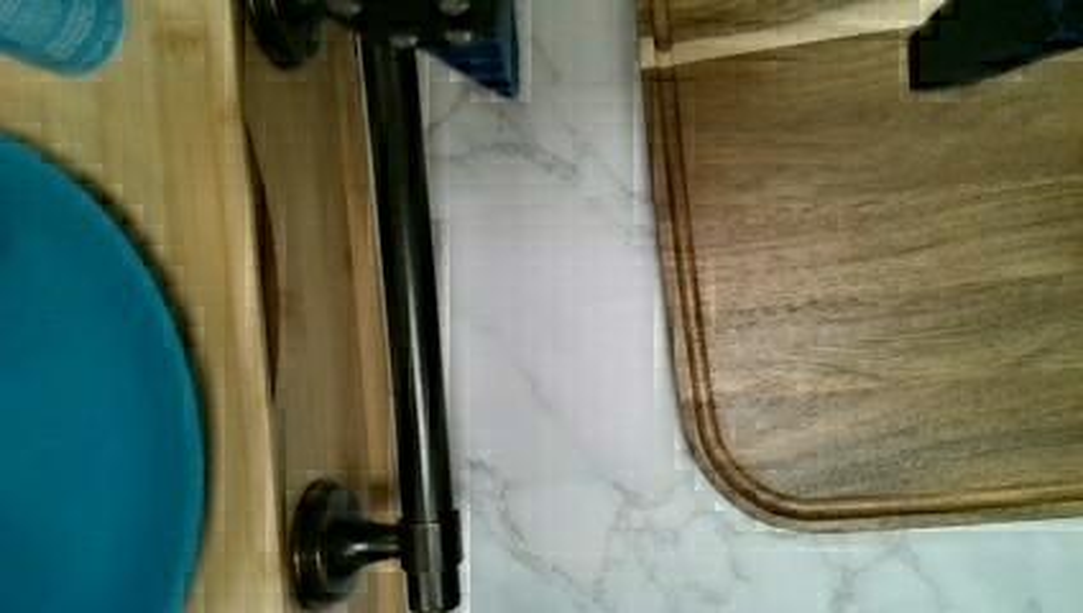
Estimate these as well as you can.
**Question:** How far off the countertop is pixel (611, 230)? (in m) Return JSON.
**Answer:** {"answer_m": 0.000}

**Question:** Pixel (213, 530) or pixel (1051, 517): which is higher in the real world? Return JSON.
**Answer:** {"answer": "pixel (213, 530)"}

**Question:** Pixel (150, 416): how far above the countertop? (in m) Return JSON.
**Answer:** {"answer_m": 0.141}

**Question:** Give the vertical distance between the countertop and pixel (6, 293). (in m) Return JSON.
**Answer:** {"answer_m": 0.138}

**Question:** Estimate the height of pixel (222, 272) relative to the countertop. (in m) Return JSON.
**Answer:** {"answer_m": 0.132}

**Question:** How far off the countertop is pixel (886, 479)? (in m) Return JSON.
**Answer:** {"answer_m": 0.017}

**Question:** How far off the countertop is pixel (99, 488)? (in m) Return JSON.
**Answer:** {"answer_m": 0.137}

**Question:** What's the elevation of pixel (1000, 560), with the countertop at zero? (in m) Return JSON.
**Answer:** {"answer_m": 0.000}

